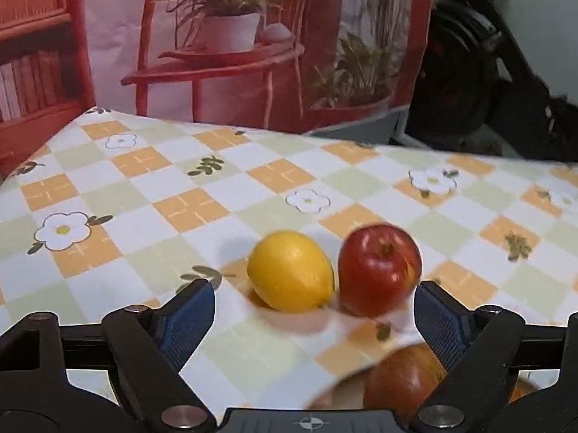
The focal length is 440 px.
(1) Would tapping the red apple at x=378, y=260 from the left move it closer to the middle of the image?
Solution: No.
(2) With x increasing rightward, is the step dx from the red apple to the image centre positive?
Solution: No.
